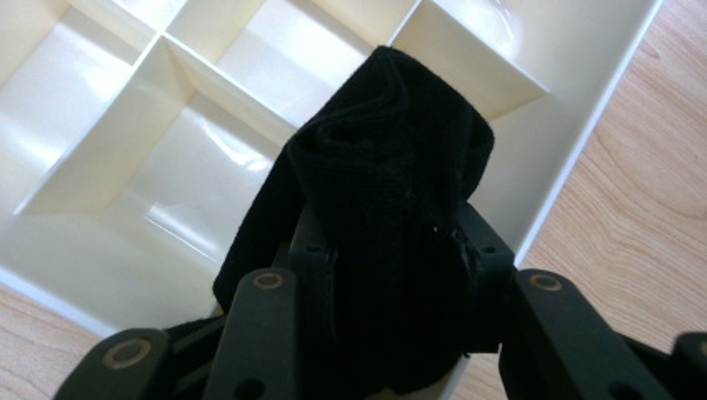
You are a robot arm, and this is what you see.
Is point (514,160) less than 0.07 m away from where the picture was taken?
No
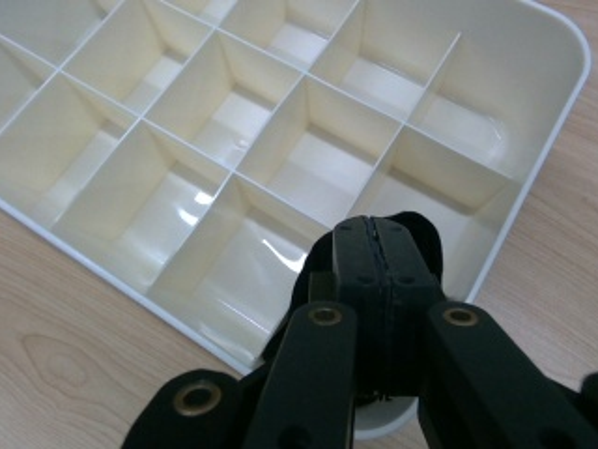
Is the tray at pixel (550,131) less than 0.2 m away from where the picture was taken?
Yes
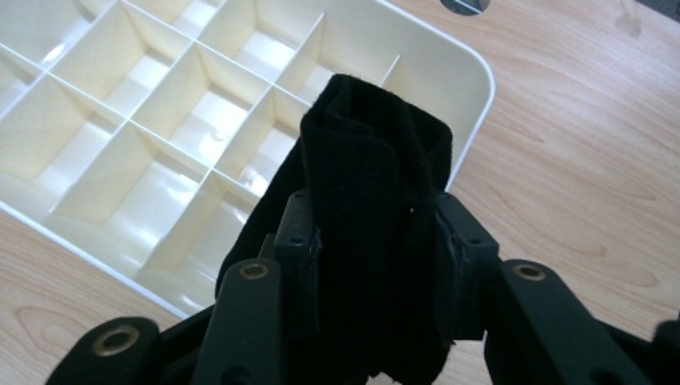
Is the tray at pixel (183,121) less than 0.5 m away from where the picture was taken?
Yes
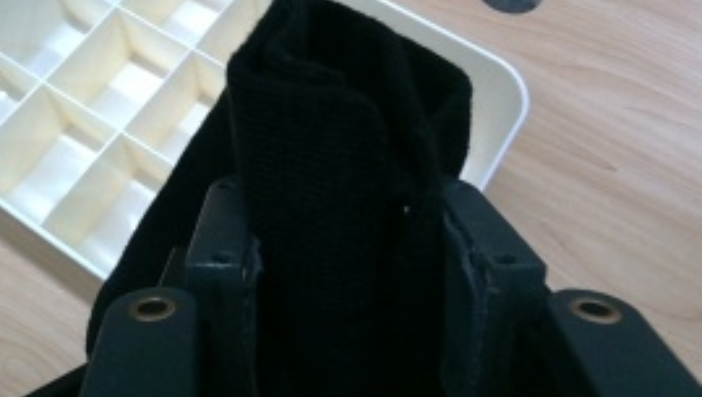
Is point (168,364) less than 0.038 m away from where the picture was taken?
No
